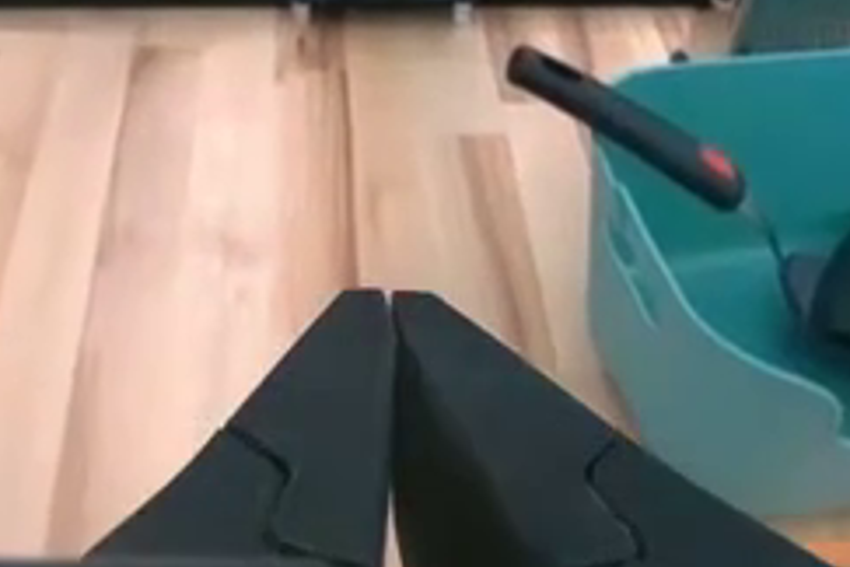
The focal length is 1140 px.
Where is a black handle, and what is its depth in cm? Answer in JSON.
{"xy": [697, 166], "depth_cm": 48.6}
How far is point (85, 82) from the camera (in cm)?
71.5
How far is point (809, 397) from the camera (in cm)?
39.2
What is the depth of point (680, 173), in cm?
48.7
